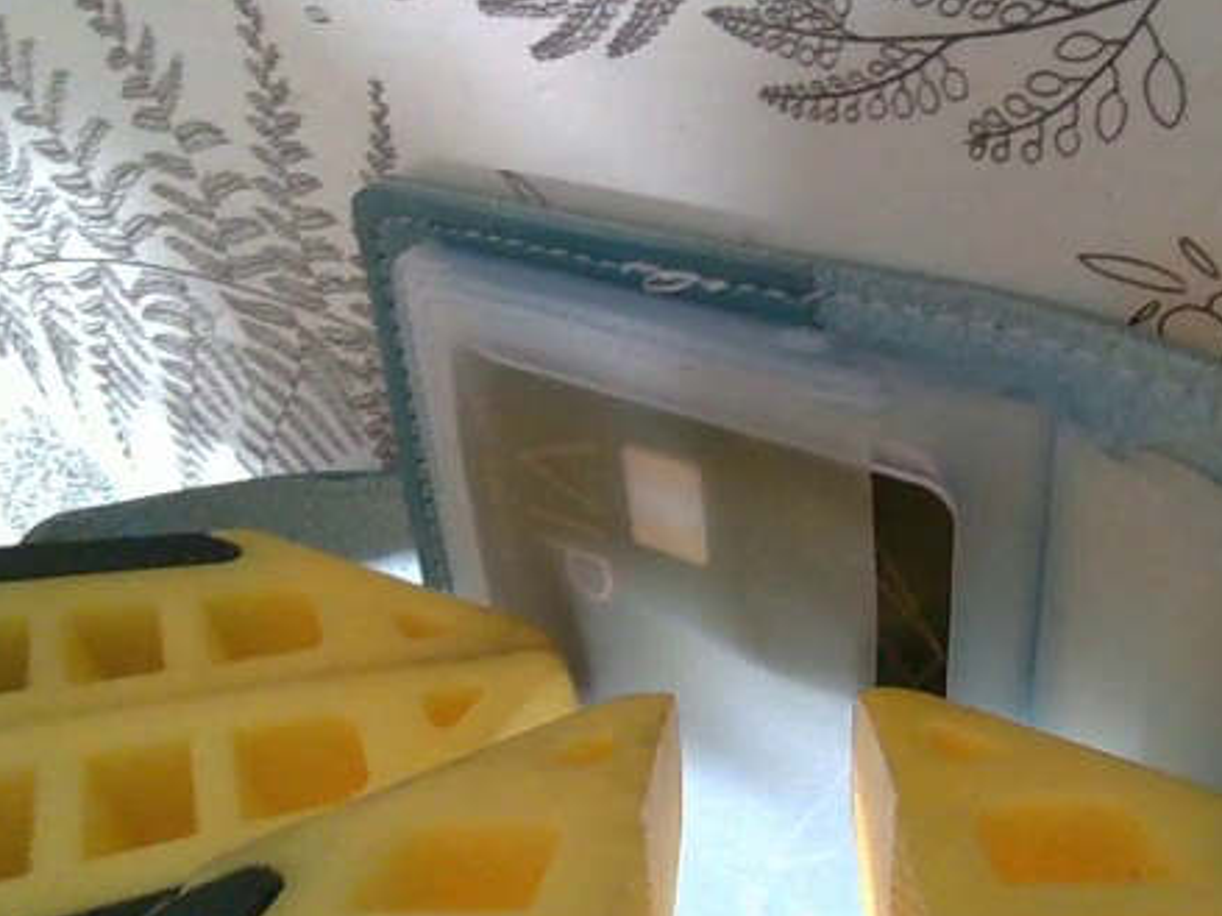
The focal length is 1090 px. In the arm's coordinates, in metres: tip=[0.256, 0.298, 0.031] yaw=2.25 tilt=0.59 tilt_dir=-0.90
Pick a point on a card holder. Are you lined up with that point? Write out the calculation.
Card holder: pixel (655, 421)
Spot straight below the gripper: (805, 695)
Gap right in the image ≈ -0.015 m
Gap up in the image ≈ 0.024 m
Image right, in the arm's axes = (cos(yaw), sin(yaw)) = (cos(2.25), sin(2.25)) = (-0.628, 0.778)
Image up, in the arm's axes = (-sin(yaw), cos(yaw)) = (-0.778, -0.628)
Move = gap right × image right + gap up × image up = -0.015 × (-0.628, 0.778) + 0.024 × (-0.778, -0.628) = (-0.009, -0.027) m
New position = tip + move = (0.256, 0.298) + (-0.009, -0.027) = (0.247, 0.271) m
Length of the move = √((-0.009)² + (-0.027)²) = 0.028 m
Lined up (within 0.02 m)? 0.028 ≥ 0.02, so no
